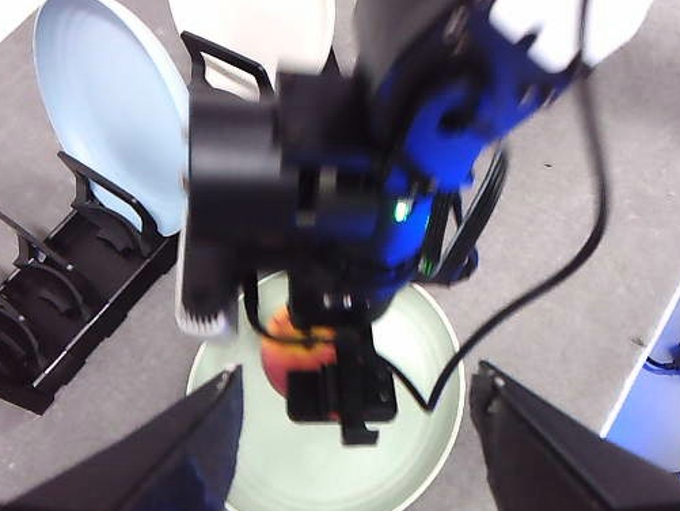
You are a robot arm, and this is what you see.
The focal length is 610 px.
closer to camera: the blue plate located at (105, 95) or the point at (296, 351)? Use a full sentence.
Checking the blue plate located at (105, 95) against the point at (296, 351), the one with less depth is the point at (296, 351).
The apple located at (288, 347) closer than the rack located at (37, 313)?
yes
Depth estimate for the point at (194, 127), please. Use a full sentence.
Along the camera's viewing axis, the point at (194, 127) is 8.4 inches out.
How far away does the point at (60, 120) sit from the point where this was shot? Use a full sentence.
Relative to the camera, the point at (60, 120) sits at a depth of 21.8 inches.
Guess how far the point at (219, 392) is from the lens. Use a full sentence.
Seen from the camera, the point at (219, 392) lies at a depth of 4.5 inches.
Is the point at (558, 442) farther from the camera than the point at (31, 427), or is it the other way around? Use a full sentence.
Between the point at (31, 427) and the point at (558, 442), the one that lies farther from the camera is the point at (31, 427).
